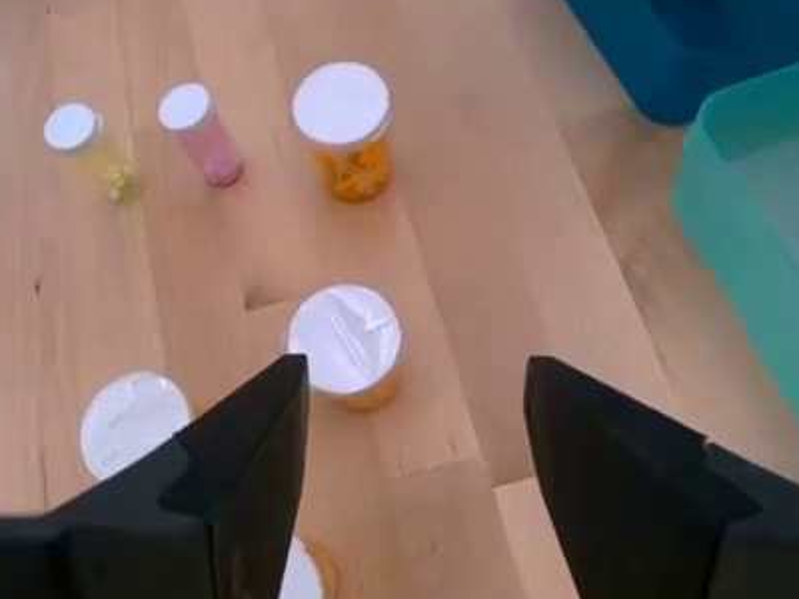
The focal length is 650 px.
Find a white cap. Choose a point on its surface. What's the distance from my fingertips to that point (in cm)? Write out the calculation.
Where the fingertips would meet: at (426, 389), depth ≈ 10.9 cm
White cap: at (344, 94), depth ≈ 30.2 cm
Forward = object depth − fingertip depth = 30.2 − 10.9 = 19.3 cm
Right of the fingertips ≈ -1.9 cm
Down from the fingertips ≈ -10.4 cm
Distance = √(forward² + right² + down²) = √(19.3² + (-1.9)² + (-10.4)²) = 22.0 cm
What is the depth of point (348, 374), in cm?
25.5
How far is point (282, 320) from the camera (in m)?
0.336
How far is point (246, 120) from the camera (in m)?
0.383
